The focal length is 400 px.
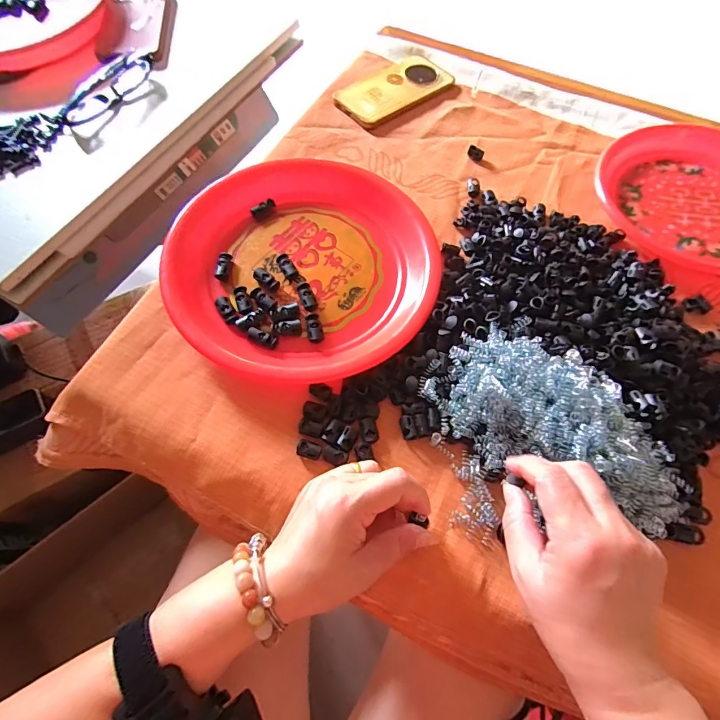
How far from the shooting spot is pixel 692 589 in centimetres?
29.8

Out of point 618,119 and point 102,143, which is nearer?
point 102,143

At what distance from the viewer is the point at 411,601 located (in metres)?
0.295

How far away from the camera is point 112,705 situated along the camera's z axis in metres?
0.211

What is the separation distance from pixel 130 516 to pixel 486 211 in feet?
2.593

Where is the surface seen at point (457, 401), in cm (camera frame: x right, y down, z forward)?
(8.2, 3.5, 33.1)

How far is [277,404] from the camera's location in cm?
32.8

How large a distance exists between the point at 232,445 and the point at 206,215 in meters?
0.232

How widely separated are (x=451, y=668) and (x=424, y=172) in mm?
490

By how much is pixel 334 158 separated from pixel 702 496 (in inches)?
19.64

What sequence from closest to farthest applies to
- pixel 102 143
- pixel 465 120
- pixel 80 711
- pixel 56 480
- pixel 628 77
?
pixel 80 711
pixel 102 143
pixel 465 120
pixel 56 480
pixel 628 77

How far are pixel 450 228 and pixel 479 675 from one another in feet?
1.333

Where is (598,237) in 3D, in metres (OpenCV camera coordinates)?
(0.259, -0.133, 0.429)

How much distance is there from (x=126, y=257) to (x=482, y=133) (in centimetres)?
50.8

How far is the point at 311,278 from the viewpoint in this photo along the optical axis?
15.47 inches

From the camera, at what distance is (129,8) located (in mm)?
532

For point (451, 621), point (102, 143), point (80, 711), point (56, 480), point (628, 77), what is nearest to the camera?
point (80, 711)

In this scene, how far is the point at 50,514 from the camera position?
649mm

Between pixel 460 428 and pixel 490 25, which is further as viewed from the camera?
pixel 490 25

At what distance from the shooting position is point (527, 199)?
0.455m

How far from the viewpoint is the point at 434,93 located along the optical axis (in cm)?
53.5

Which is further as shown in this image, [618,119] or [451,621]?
[618,119]

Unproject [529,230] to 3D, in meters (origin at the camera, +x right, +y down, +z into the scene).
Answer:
(0.174, -0.134, 0.408)
